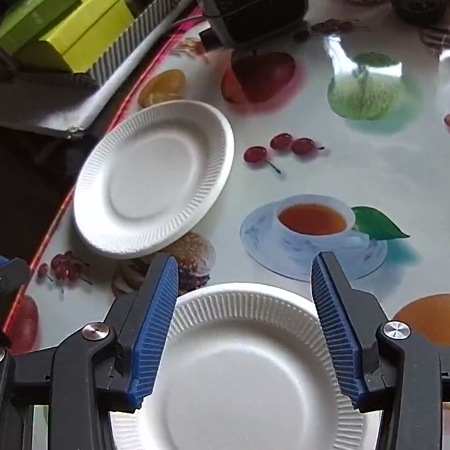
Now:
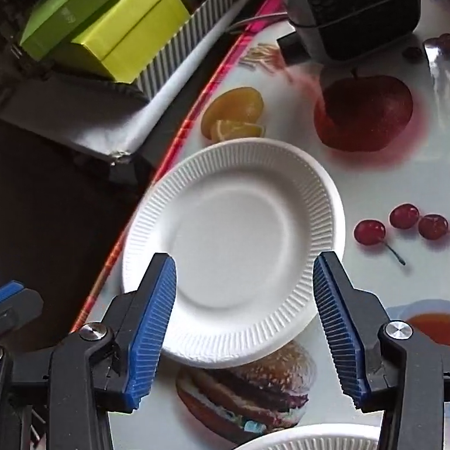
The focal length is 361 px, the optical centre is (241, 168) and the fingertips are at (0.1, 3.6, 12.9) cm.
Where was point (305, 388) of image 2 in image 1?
[207, 269]
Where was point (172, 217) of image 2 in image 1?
[112, 161]
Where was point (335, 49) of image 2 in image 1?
[237, 34]
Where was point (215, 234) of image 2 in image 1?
[143, 169]
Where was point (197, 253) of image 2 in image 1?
[129, 183]
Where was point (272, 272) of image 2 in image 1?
[183, 187]
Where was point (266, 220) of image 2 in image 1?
[180, 154]
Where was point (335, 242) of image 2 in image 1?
[227, 163]
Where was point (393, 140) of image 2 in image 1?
[278, 93]
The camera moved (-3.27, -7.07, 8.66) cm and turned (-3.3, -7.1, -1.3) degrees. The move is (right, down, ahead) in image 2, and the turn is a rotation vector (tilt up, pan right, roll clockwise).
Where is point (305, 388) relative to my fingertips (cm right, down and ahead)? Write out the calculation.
Same point in image 1: (207, 269)
Lens distortion: too large to triangulate
Depth ≈ 18.5 cm
Right of the camera ≈ 3.8 cm
Down from the camera ≈ 13.2 cm
From the fingertips = (right, down, depth) - fingertips = (3.8, 13.2, 18.5) - (0.1, 3.6, 12.9) = (3.7, 9.6, 5.6) cm
Would closing now pinch that exact spot? no
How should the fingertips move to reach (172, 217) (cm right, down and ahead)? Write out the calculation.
Same point in image 1: (112, 161)
Lens distortion: small
Corrected for the turn = (112, 161) rotated by (3.3, 7.1, 1.3) degrees = (161, 138)
Shift in y = 138 - 217 = -79 px
Pixels from centre = 138 - 168 = -30 px
Depth = (focal length · move down - pixels from centre · move ahead) / shift = (361 · (-7.07) - (-30) · 8.66) / (-79) = (-2552.27 - (-259.8)) / (-79) = -2292.47 / (-79) = 29.0 cm
Right of the camera ≈ -5.7 cm
Down from the camera ≈ 4.0 cm
From the fingertips = (right, down, depth) - fingertips = (-5.7, 4.0, 29.0) - (0.1, 3.6, 12.9) = (-5.8, 0.4, 16.1) cm
Would closing now pinch that exact spot? no
